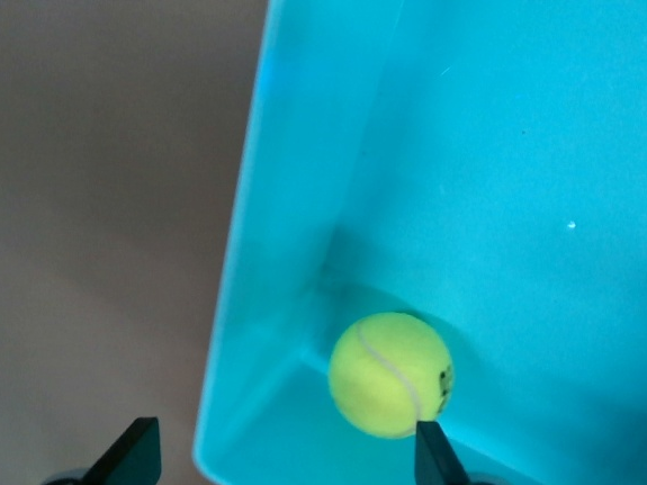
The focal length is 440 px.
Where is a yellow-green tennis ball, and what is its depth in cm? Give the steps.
Pixel: (391, 362)
Opposite edges: (338, 409), (441, 339)
Size in the image = sqrt((441 - 338)**2 + (409 - 339)**2) = 125 px
Actual size ~ 6.1 cm
Depth = focal length * actual size / size in the image = 440 * 6.1 / 125 = 21.5 cm
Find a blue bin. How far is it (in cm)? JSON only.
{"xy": [460, 163], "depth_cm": 21.2}
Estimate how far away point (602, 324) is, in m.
0.214
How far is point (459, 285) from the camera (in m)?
0.234
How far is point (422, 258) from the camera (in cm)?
23.6
